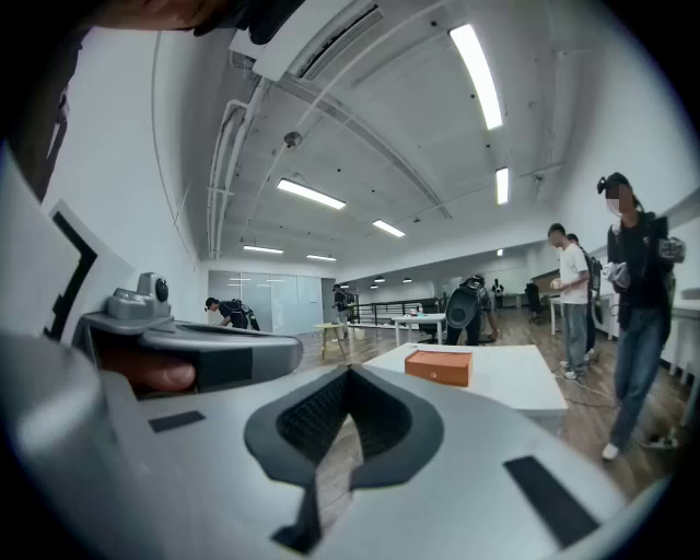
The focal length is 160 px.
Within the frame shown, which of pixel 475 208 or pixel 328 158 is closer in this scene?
pixel 328 158

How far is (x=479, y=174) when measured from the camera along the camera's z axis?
250.3 centimetres

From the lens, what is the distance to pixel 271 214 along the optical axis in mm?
4122

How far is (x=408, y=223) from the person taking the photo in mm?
4804

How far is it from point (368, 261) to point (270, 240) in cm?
366.6

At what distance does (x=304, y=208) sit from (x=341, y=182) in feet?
4.375

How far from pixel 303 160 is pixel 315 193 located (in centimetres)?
88.0

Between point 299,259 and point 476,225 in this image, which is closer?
point 476,225

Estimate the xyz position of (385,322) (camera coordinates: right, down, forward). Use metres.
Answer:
(1.222, 1.376, 5.814)

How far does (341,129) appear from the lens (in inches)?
76.57

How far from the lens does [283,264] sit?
600.4 cm

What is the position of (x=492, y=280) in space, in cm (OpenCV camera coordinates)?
(470.1, -11.7, 453.8)

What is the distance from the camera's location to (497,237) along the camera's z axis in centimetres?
339.6

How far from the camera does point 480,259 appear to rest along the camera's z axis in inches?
182.39

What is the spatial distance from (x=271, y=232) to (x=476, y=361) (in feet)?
19.202

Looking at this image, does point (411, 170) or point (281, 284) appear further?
point (281, 284)

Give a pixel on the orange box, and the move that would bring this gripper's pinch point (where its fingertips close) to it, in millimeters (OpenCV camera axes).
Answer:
[440, 368], offset (313, 238, 391)

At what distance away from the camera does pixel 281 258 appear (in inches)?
235.56
